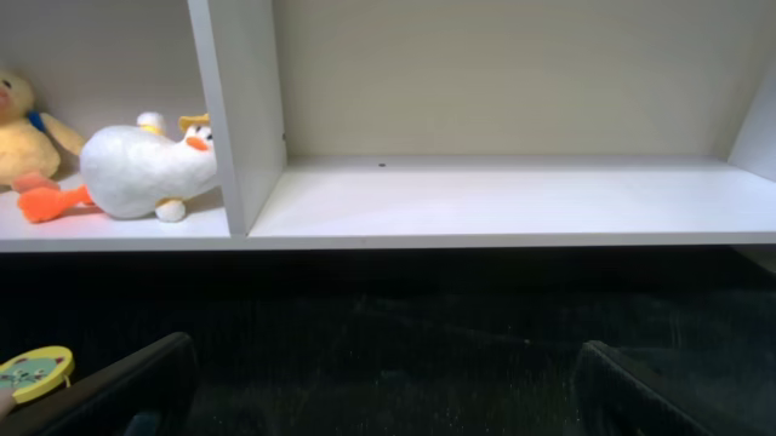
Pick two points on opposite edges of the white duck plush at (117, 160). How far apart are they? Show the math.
True span ≈ 7.4 cm
Opposite edges: (117, 126), (117, 217)
Apparent span = 217 - 126 = 91 px
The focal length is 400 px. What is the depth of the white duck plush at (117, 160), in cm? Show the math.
Distance = focal length * true span / apparent span = 400 * 7.4 / 91 = 32.5 cm
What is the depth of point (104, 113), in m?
0.428
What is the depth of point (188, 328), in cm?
35.5
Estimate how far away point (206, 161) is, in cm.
32.5
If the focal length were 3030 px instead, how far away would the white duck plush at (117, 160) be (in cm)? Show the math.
Distance = focal length * true span / apparent span = 3030 * 7.4 / 91 = 246.4 cm
